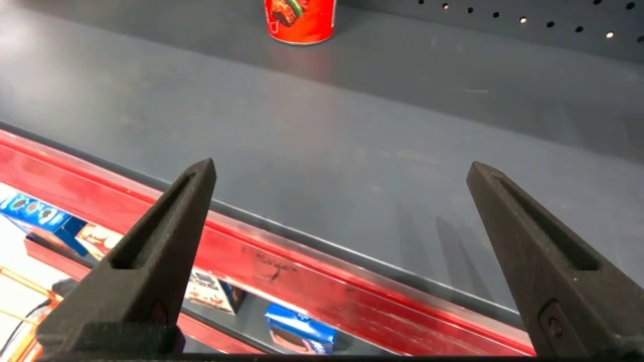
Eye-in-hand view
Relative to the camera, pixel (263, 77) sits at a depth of 30.0 centimeters.
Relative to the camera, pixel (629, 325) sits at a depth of 6.3 centimeters.
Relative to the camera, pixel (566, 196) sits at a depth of 21.6 centimeters.
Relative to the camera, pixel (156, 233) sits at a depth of 8.7 centimeters.
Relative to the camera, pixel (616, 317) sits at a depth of 6.4 centimeters.
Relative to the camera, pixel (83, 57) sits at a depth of 31.5 centimeters.
